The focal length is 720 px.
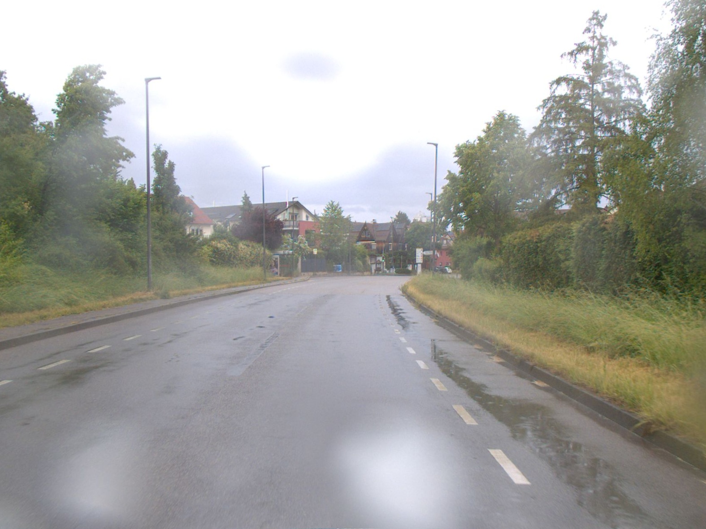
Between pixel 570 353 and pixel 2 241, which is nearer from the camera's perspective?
pixel 570 353

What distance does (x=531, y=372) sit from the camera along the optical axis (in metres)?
10.7

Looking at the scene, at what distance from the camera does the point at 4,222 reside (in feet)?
77.2

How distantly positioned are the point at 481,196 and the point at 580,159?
17.5m

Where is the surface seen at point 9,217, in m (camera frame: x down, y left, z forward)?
(-1.47, 11.15, 23.34)

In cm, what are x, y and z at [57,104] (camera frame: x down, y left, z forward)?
(-542, 1050, 2553)

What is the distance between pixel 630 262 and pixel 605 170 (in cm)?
380

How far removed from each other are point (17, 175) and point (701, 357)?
23.8 meters

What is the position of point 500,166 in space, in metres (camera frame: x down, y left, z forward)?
(-6.54, -10.32, 50.98)

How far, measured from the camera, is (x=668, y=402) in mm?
6734

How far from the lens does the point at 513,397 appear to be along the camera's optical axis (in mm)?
8643

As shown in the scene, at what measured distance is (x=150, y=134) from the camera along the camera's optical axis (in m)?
28.3

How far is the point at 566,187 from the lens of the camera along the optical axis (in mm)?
32895

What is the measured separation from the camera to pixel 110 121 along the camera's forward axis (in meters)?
26.8

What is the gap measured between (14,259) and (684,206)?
17.2 metres

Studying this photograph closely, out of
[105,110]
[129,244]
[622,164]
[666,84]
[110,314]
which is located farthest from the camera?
[129,244]

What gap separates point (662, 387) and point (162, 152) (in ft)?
130

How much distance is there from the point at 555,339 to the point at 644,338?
3.13m

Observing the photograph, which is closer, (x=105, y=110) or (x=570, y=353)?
(x=570, y=353)

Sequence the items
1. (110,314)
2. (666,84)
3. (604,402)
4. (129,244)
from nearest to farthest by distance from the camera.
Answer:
1. (604,402)
2. (666,84)
3. (110,314)
4. (129,244)

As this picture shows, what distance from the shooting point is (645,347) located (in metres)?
9.39

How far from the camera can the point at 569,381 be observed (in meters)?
9.12
